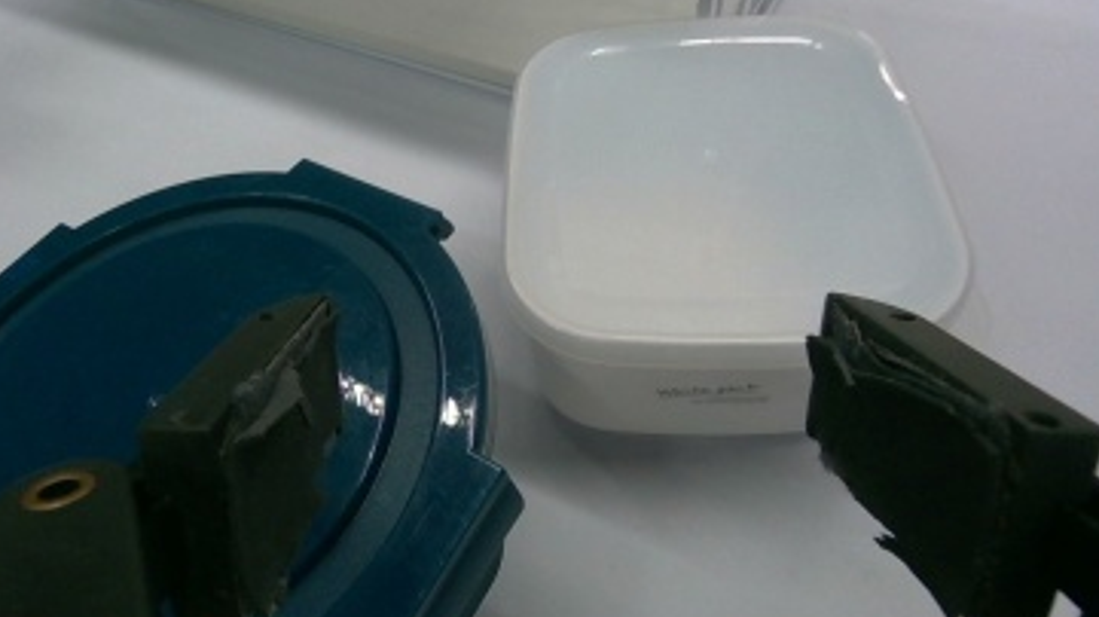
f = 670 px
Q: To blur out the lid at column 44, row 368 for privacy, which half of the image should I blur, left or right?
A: left
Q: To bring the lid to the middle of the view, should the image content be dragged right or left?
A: right
